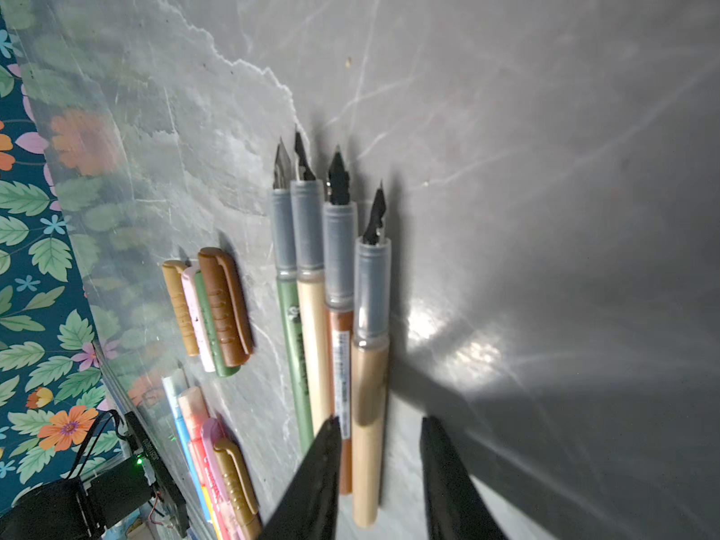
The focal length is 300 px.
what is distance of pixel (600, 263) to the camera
~57mm
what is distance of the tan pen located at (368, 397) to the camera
~100mm
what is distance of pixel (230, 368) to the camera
~175mm
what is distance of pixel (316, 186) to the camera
~99mm
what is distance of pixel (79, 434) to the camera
~691mm
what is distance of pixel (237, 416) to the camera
~211mm
